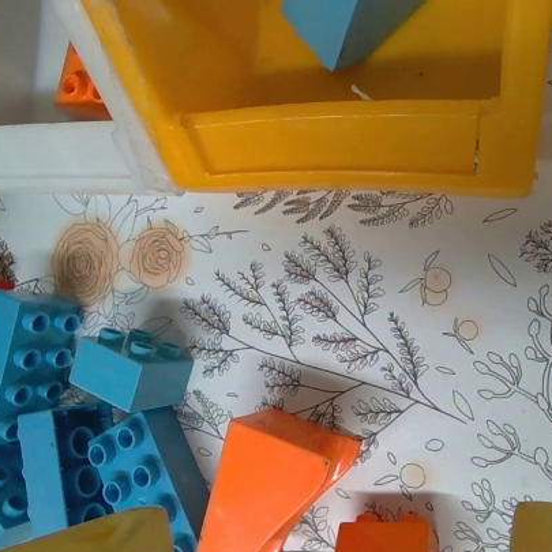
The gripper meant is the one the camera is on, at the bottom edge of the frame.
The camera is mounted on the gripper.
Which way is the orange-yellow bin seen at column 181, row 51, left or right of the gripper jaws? That's left.
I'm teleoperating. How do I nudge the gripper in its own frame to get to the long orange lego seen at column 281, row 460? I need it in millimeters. The hand-frame displacement from the fingertips to the long orange lego seen at column 281, row 460 is 18 millimeters to the left, 40 millimeters down and 68 millimeters forward.
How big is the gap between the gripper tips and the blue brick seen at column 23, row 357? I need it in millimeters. I estimate 181 millimeters.
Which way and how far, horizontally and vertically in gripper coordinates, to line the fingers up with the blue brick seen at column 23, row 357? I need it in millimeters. The sideways and vertical offset from the gripper's axis to the blue brick seen at column 23, row 357 is 129 millimeters to the left and 32 millimeters down.
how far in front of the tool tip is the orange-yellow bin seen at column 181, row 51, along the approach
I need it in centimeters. About 12.0 centimeters.
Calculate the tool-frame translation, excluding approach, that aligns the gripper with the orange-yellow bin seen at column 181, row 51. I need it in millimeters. Move the gripper 49 millimeters to the left and 80 millimeters up.
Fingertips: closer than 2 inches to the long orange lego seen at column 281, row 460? no
